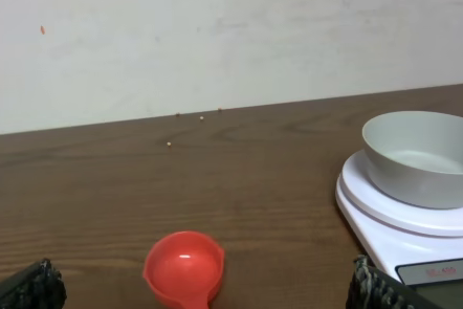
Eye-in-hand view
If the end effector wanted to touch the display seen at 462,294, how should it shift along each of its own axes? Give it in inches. right by 7.3 inches, then down by 4.7 inches, then forward by 4.2 inches
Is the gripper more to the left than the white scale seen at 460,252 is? yes
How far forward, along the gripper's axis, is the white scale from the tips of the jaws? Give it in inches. 5.5 inches
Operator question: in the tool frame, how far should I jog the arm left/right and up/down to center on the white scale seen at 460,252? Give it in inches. right by 8.0 inches, then down by 4.3 inches
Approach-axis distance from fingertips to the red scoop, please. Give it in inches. 6.1 inches
